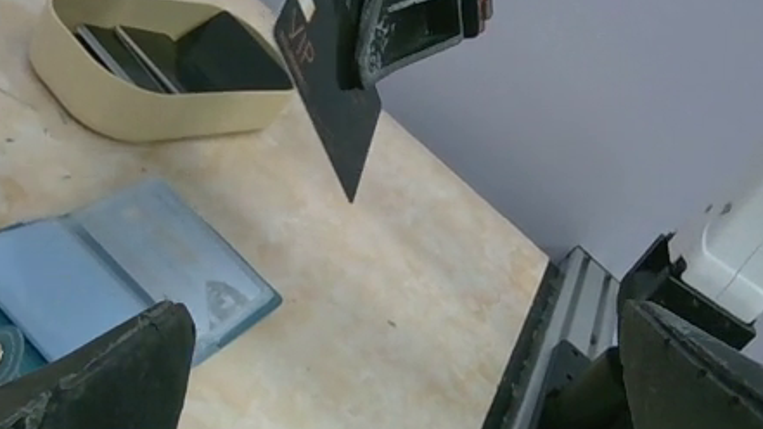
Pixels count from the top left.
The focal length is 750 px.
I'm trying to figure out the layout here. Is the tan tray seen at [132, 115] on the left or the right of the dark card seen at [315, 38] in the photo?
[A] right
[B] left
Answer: B
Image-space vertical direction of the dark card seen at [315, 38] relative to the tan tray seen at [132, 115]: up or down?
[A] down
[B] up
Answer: B
